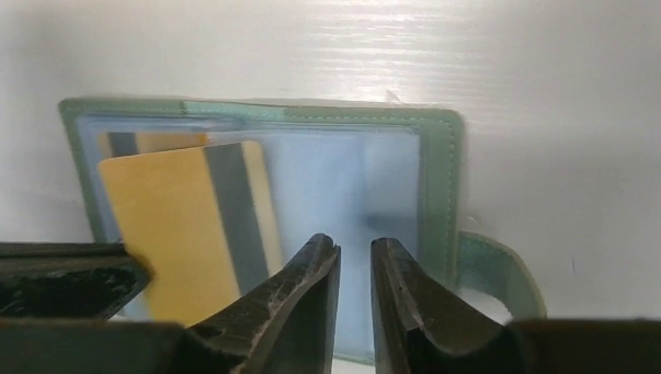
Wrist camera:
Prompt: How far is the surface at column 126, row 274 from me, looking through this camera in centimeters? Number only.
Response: 17.3

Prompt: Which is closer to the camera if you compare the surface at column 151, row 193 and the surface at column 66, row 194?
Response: surface at column 151, row 193

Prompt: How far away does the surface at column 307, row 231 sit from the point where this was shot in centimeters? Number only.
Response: 17.5

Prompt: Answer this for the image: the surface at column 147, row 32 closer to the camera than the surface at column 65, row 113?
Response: Yes

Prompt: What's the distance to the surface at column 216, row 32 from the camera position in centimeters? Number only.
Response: 16.3

